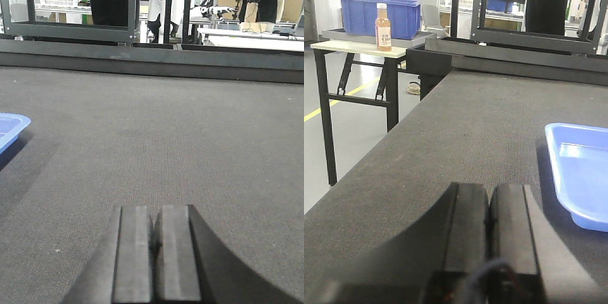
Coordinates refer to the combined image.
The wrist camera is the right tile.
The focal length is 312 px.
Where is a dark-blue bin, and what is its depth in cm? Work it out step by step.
Pixel: (364, 16)
Opposite edges: (343, 20), (420, 20)
Size in pixels = 420 - 343 = 77 px
Physical size: about 34.4 cm
Distance = focal length * physical size / size in pixels = 312 * 34.4 / 77 = 139.4 cm
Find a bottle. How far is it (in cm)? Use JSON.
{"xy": [383, 27], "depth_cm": 127.6}
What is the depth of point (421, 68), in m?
1.068
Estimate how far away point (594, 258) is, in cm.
30.4
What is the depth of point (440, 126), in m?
0.573
